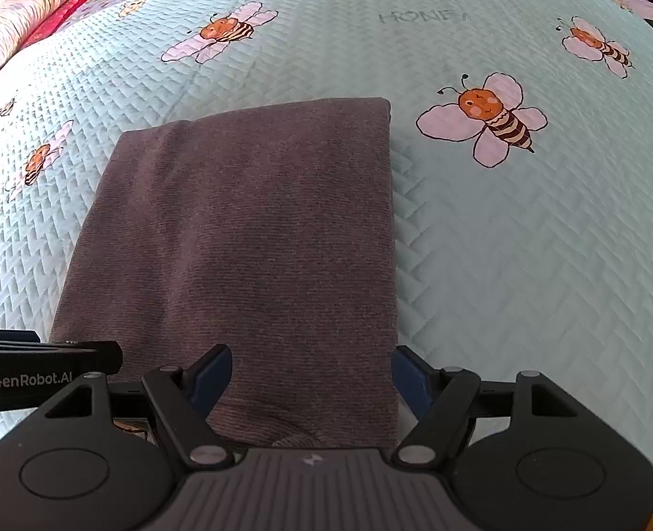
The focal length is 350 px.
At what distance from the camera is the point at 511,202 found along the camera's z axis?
228mm

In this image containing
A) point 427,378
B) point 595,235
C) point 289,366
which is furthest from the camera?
point 595,235

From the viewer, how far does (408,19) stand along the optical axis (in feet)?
1.200

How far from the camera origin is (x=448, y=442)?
2.39 inches

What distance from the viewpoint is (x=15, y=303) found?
0.813 ft

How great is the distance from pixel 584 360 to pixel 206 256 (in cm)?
23.7

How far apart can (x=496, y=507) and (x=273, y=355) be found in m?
0.137

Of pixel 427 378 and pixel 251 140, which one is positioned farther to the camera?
pixel 251 140

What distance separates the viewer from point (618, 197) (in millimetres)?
221

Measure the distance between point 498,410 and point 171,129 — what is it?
265 mm

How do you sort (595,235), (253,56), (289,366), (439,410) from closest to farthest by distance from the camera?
(439,410), (289,366), (595,235), (253,56)

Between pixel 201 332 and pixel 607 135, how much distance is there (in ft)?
1.280

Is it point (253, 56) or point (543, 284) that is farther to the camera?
point (253, 56)

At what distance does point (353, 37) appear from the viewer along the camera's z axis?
351mm

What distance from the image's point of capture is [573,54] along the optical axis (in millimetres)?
319

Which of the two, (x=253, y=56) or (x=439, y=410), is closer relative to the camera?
(x=439, y=410)

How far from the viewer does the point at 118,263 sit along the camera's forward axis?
202 mm

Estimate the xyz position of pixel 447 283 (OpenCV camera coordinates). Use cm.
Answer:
(7.4, 1.1, 21.0)

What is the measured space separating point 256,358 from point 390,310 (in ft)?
0.230

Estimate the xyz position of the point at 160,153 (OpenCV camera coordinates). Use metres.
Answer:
(-0.118, -0.080, 0.226)

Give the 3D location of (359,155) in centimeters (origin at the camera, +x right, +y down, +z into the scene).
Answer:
(2.0, -6.5, 20.3)

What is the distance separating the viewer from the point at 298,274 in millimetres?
180
